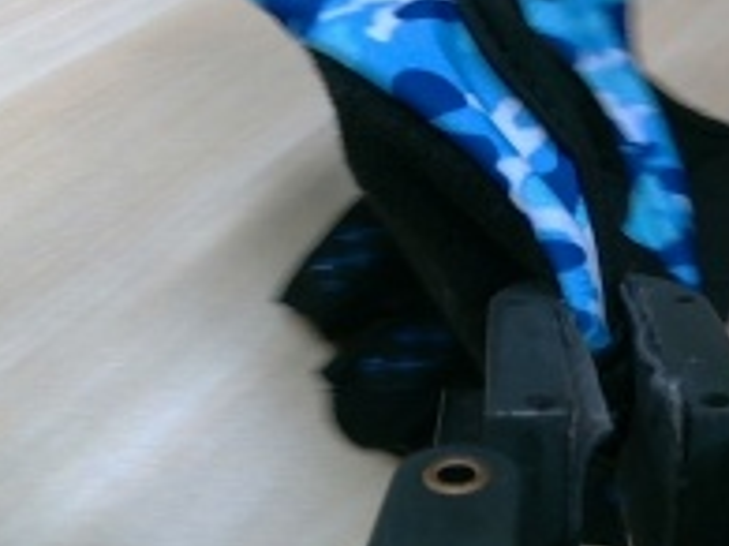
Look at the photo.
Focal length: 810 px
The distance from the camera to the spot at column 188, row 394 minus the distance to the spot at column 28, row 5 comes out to -0.050 m.
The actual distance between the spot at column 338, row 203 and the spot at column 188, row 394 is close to 0.054 m.
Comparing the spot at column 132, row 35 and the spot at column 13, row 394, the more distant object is the spot at column 132, row 35.
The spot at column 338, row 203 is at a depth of 0.187 m.
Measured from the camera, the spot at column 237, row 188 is 0.186 m away.
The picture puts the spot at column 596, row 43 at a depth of 0.140 m.
